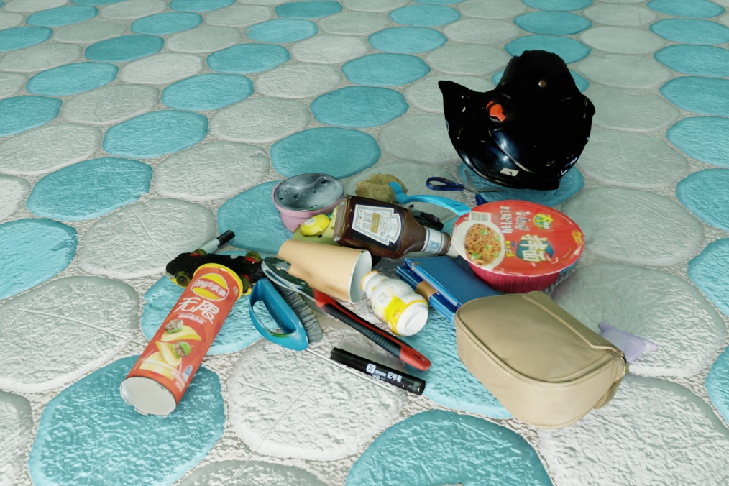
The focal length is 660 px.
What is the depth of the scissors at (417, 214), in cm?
107.5
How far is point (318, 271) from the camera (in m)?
0.908
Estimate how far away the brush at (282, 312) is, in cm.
88.9
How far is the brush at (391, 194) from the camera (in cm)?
109.3
